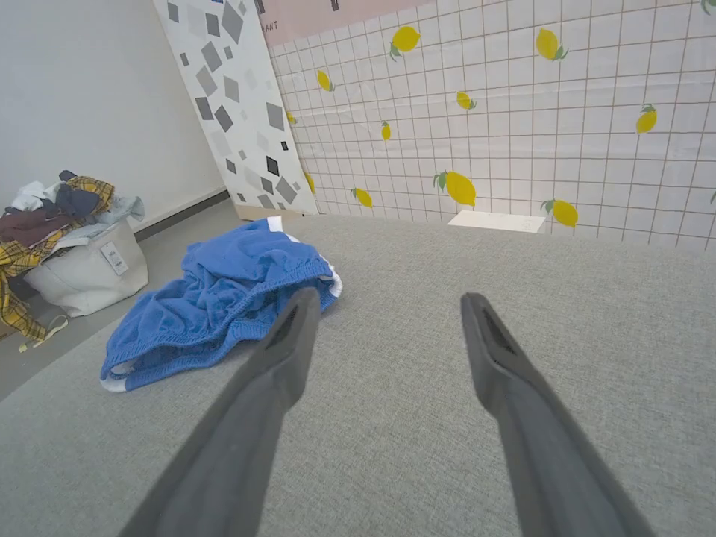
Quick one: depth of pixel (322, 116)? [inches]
about 43.0 inches
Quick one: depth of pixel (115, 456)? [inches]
about 10.2 inches
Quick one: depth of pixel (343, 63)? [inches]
about 37.6 inches
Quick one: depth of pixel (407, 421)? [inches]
about 8.5 inches
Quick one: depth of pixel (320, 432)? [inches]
about 8.9 inches
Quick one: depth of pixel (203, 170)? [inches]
about 77.9 inches
